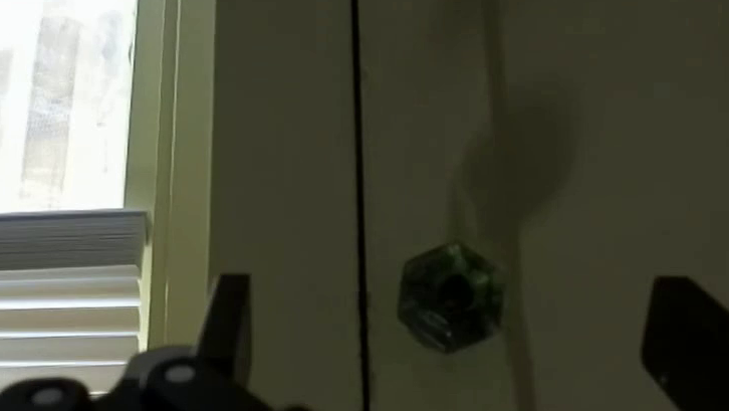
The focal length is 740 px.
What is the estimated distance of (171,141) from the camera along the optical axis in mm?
567

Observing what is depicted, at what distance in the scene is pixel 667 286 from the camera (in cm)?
15.6

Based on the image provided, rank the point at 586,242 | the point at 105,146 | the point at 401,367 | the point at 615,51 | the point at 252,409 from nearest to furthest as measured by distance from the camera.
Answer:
the point at 252,409, the point at 401,367, the point at 586,242, the point at 615,51, the point at 105,146

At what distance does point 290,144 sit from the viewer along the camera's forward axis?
0.226 metres

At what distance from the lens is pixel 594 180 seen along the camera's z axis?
23.7 cm

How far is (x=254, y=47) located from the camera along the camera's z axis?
235 millimetres

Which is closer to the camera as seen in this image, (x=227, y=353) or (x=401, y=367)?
(x=227, y=353)

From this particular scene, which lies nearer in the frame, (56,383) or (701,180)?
(56,383)

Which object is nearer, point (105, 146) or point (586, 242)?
point (586, 242)

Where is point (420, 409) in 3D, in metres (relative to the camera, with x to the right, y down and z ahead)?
(0.015, 0.057, 0.208)

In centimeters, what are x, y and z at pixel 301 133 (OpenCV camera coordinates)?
(-2.0, -2.2, 22.8)

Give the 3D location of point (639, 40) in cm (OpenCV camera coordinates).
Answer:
(9.1, -5.5, 25.5)

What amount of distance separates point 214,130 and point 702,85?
0.159 meters

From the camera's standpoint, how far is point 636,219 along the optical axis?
23.5 cm

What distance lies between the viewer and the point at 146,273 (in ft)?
1.770

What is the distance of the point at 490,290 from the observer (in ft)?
0.625

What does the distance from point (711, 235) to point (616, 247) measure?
0.031m

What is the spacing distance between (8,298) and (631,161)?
0.450 metres

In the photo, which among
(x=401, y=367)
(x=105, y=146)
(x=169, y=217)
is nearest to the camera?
(x=401, y=367)

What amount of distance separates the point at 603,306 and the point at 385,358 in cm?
6.8

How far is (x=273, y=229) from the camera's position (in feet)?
0.714

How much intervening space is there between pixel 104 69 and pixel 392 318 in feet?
1.703

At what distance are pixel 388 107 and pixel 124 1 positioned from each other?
1.702 feet
